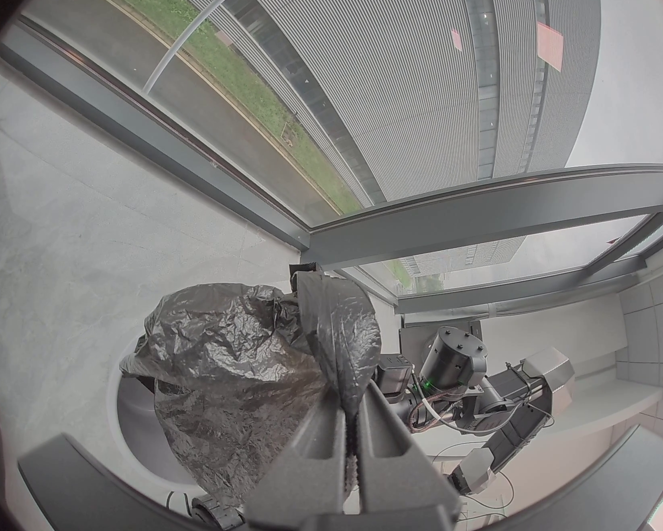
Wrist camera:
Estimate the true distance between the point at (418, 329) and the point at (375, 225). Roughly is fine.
It's about 69 inches.

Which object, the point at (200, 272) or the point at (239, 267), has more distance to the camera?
It would be the point at (239, 267).

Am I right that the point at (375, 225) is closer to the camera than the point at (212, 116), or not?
No

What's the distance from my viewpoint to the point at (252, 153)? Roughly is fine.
Looks like 19 inches.

